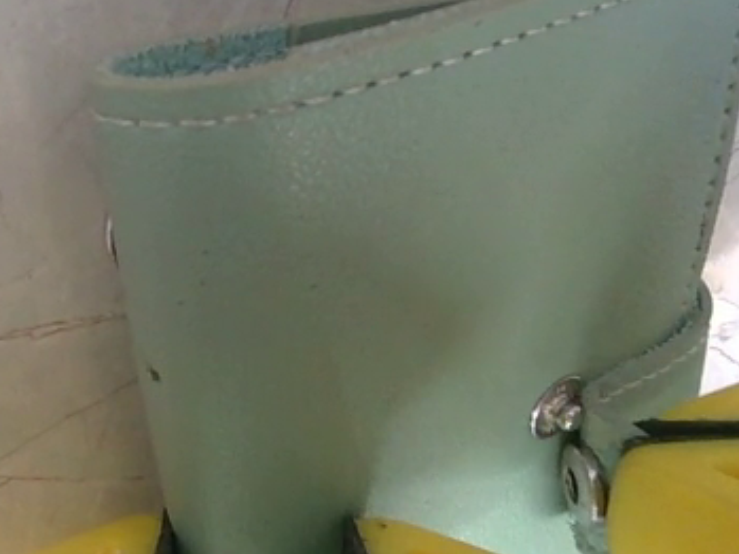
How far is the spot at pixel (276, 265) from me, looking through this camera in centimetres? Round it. 7cm
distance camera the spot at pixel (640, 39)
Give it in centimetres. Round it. 9cm
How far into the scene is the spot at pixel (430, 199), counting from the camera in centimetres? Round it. 8cm
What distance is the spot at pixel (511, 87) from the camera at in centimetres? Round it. 8cm
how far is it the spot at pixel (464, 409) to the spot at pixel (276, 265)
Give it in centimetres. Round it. 3cm
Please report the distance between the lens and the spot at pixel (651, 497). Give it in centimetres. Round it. 9cm
